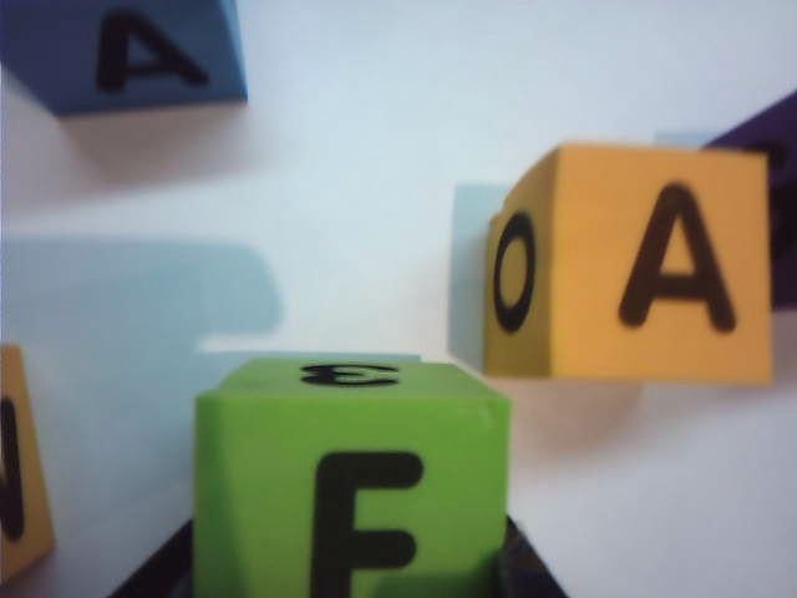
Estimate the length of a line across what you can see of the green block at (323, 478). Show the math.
Actual span ≈ 4.7 cm
Edge pixels: (196, 478), (506, 478)
Span in the image = 506 - 196 = 310 px
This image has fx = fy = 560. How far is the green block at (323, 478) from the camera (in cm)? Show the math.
Depth = focal length × actual span / span in the image = 560 × 4.7 / 310 = 8.5 cm
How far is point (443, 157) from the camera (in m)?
0.167
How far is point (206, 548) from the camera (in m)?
0.082
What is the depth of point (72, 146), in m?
0.151
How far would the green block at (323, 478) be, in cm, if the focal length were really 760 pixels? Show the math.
Depth = focal length × actual span / span in the image = 760 × 4.7 / 310 = 11.5 cm
